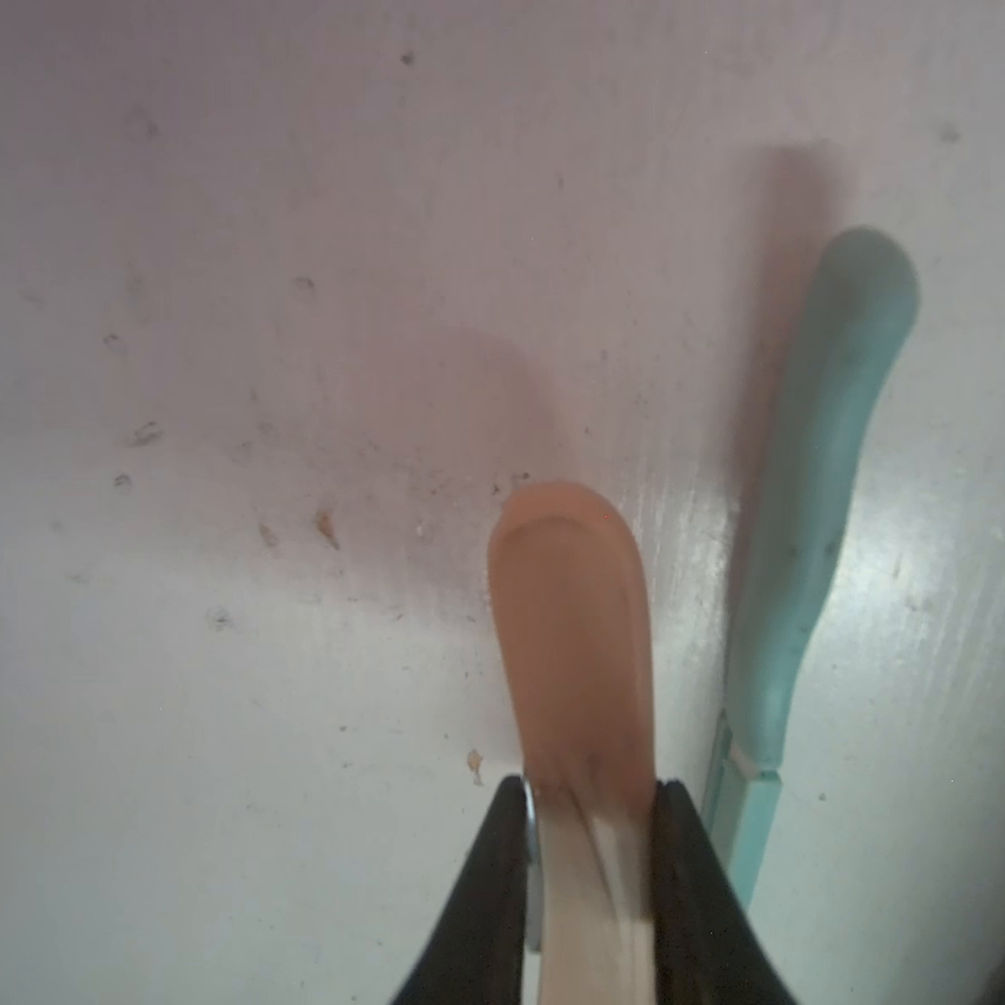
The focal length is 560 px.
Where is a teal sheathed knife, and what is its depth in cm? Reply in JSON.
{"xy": [862, 298], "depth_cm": 7.8}
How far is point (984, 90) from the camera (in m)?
0.072
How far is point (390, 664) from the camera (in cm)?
12.1
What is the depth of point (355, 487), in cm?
10.4
